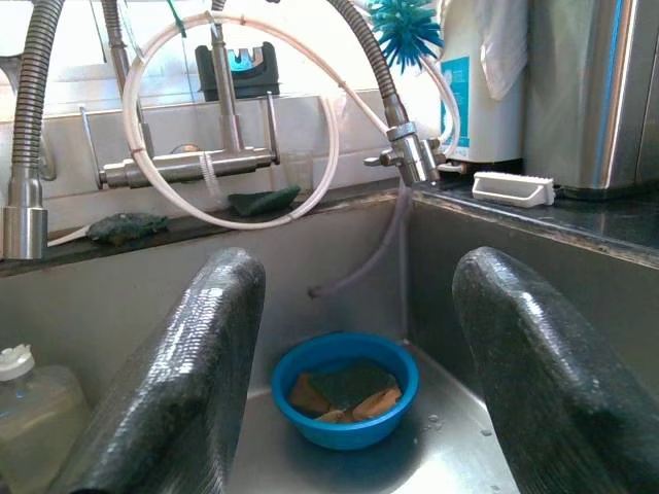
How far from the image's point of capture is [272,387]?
0.448 m

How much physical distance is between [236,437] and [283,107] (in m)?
0.460

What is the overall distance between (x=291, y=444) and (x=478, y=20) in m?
0.484

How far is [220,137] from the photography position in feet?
1.546

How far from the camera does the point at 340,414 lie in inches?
17.05

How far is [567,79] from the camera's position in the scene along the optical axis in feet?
1.245

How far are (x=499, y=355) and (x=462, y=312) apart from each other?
22 mm

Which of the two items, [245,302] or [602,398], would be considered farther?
[245,302]

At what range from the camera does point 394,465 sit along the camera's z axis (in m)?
0.395

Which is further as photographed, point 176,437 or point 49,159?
point 49,159

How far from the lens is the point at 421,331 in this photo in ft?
1.750

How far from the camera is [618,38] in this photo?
1.144 feet

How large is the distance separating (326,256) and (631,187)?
12.54 inches

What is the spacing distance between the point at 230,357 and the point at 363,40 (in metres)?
0.326

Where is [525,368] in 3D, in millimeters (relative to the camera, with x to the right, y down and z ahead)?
(33, 21, 68)

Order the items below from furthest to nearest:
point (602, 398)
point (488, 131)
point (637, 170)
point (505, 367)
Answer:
point (488, 131) > point (637, 170) > point (505, 367) > point (602, 398)

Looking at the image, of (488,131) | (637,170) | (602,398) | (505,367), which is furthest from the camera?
(488,131)

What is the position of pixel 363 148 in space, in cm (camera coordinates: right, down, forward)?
(4.4, -12.7, 53.8)

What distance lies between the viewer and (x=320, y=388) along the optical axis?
0.474 meters

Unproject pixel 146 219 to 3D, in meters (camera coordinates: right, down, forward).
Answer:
(-0.189, -0.026, 0.423)

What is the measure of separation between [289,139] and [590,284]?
1.146 ft

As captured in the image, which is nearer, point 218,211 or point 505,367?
point 505,367

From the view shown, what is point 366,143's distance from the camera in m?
0.537
